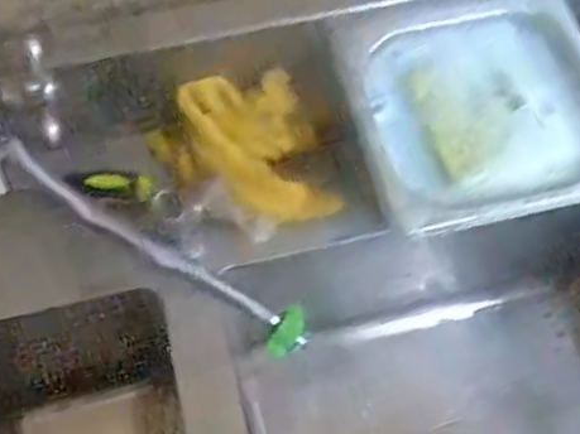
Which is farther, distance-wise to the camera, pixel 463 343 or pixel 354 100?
pixel 463 343

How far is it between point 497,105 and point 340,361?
0.391 m

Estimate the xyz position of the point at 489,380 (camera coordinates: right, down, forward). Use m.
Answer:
(0.217, 0.178, 0.824)

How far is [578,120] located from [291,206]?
20.9 cm

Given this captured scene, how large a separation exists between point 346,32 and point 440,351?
0.423 meters

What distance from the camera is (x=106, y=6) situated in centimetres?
52.7

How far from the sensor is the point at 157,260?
0.547m

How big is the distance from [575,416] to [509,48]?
0.450 meters

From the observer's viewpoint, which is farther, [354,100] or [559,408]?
[559,408]

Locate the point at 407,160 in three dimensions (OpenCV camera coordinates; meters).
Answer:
(0.081, -0.039, 0.520)

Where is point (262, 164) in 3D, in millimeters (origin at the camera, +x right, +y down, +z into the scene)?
(-20, -39, 556)

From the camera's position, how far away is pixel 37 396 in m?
0.743

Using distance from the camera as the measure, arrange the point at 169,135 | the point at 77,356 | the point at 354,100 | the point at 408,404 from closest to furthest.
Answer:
1. the point at 354,100
2. the point at 169,135
3. the point at 77,356
4. the point at 408,404

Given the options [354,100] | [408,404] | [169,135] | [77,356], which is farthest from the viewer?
[408,404]

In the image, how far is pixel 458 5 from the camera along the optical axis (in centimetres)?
56.1

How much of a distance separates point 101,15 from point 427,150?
0.809ft

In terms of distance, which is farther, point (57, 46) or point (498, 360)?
point (498, 360)

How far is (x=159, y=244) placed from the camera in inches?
21.62

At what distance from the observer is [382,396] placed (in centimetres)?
82.4

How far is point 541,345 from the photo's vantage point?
2.718 feet

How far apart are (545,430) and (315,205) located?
421 mm

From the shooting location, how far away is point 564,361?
0.825 metres

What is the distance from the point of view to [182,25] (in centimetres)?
54.6
